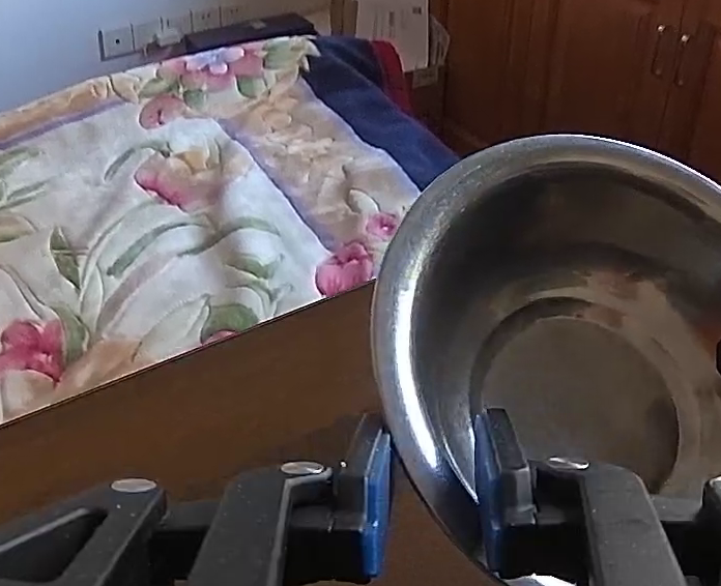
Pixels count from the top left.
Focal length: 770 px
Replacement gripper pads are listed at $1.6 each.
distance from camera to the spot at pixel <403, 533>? about 12.1 inches
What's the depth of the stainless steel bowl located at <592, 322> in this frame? about 8.1 inches
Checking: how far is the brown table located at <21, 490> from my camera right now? about 12.4 inches
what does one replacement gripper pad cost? One replacement gripper pad costs $1.6.
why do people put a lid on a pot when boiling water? The lid keeps heat in so the water boils faster.
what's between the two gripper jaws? the metal bowl's rim
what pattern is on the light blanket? flowers and leaves
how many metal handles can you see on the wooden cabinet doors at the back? two handles
